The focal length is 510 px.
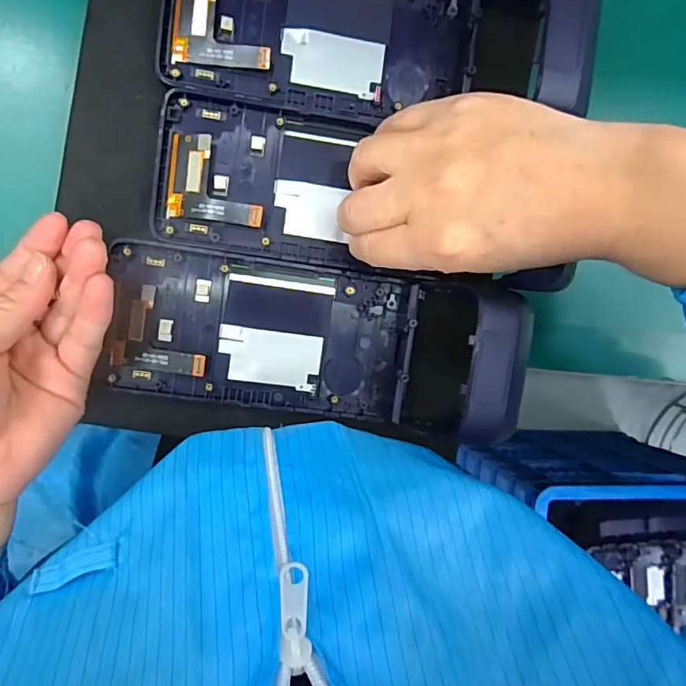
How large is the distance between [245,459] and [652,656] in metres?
0.160

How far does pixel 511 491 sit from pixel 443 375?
2.022ft

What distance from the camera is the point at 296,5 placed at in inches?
10.74

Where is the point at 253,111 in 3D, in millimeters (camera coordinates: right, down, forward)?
(-48, -123, 270)

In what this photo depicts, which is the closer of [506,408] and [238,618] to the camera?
[238,618]

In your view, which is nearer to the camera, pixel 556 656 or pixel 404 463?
pixel 556 656

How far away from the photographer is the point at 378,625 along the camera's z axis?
7.04 inches

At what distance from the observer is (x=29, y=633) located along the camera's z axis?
189mm

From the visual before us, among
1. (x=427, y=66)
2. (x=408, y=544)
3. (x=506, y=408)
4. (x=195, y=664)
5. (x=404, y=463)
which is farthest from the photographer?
(x=427, y=66)

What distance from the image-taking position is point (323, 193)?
0.912 feet

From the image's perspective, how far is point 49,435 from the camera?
0.225 meters

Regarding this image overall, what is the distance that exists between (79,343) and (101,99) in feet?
0.438

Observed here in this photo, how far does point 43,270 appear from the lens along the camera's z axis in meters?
0.220

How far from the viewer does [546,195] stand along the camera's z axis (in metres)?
0.203

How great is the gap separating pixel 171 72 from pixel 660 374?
1.133 ft

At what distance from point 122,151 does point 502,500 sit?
257mm

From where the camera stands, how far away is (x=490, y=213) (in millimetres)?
201

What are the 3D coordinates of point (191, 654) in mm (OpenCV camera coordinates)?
(-52, 107, 172)

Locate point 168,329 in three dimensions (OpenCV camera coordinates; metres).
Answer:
(-0.094, -0.007, 0.268)

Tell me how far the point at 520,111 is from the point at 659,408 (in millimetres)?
1248

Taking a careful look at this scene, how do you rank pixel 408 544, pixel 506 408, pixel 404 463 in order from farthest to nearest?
pixel 506 408, pixel 404 463, pixel 408 544

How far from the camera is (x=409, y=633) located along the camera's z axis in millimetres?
178

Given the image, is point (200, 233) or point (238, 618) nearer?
point (238, 618)
